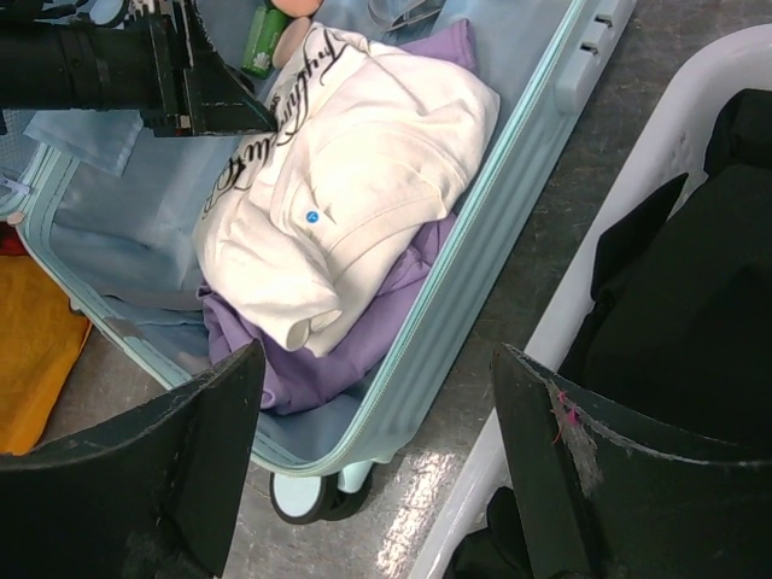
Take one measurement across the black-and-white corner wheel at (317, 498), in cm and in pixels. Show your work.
Actual size: about 6.7 cm
Edges: (270, 498), (366, 498)
Apparent size = 366 - 270 = 96 px
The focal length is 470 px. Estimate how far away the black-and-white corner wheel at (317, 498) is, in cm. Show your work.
Depth = focal length * actual size / apparent size = 470 * 6.7 / 96 = 32.8 cm
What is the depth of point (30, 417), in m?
0.523
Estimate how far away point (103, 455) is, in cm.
6.9
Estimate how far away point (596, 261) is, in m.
0.207
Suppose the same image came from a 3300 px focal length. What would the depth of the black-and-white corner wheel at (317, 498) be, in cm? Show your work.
Depth = focal length * actual size / apparent size = 3300 * 6.7 / 96 = 230.3 cm
